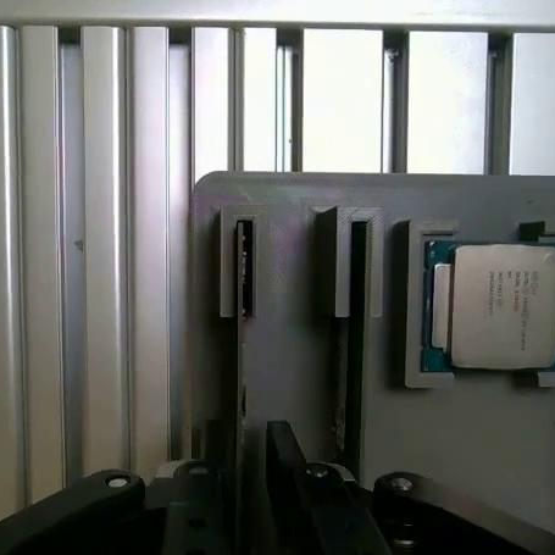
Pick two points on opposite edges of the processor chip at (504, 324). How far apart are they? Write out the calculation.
Actual size: about 4.3 cm
Edges: (502, 368), (508, 244)
Size in pixels = sqrt((508 - 502)^2 + (368 - 244)^2) = 124 px
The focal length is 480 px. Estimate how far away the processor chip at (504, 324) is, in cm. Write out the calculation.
Depth = focal length * actual size / size in pixels = 480 * 4.3 / 124 = 16.6 cm
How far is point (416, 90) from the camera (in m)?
0.180
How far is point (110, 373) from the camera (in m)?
0.183
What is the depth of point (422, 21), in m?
0.178
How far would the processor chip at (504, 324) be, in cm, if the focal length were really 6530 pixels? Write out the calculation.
Depth = focal length * actual size / size in pixels = 6530 * 4.3 / 124 = 226.4 cm
